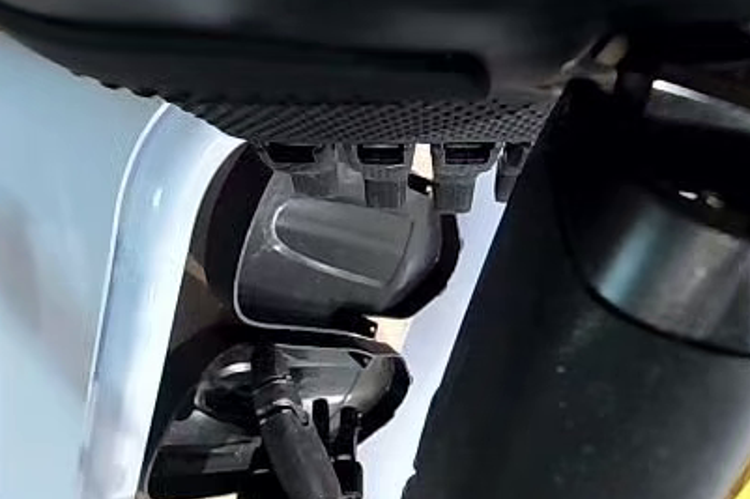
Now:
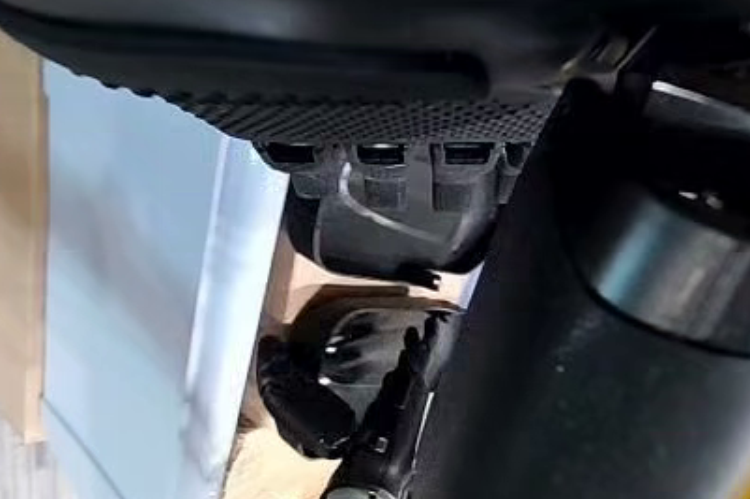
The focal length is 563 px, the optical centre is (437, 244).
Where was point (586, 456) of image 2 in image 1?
on the gripper
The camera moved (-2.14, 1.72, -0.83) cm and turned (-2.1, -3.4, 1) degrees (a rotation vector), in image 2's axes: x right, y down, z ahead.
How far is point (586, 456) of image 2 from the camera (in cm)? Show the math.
Same point in image 1: it moves with the camera, so can't triangulate
Depth ≈ 6.7 cm
